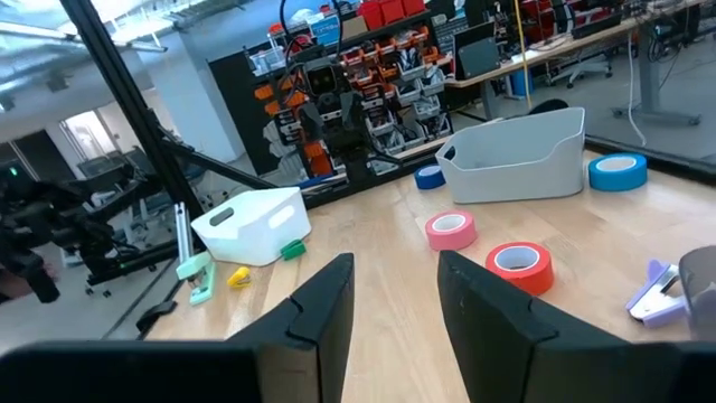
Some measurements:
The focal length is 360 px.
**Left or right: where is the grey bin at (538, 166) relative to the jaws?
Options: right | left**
right

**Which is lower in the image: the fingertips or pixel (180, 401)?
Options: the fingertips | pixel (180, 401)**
pixel (180, 401)

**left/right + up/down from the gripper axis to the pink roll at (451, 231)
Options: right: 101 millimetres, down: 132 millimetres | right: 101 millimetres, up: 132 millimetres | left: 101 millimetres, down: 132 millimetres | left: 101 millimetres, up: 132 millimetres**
right: 101 millimetres, down: 132 millimetres

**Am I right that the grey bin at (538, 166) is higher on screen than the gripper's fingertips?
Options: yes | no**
yes

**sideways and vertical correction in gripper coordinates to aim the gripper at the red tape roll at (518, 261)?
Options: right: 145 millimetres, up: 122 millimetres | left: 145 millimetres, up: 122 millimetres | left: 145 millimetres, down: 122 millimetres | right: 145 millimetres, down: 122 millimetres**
right: 145 millimetres, down: 122 millimetres

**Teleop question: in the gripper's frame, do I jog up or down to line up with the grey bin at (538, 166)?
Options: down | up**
down

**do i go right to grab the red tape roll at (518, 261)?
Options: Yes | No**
Yes

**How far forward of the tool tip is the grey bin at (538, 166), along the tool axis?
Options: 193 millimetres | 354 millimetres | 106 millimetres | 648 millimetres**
354 millimetres

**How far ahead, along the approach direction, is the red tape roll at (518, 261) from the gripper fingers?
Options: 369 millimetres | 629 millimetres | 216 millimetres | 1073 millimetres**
216 millimetres

